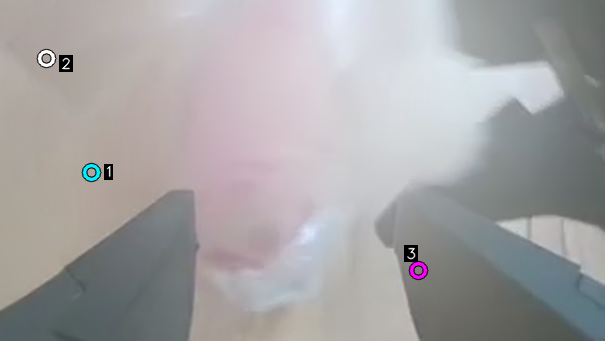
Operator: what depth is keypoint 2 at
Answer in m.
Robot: About 0.172 meters.
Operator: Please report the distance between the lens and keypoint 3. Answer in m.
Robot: About 0.096 meters.
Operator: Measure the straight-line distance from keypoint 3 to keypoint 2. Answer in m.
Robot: About 0.126 meters.
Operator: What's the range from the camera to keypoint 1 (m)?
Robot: About 0.170 meters.
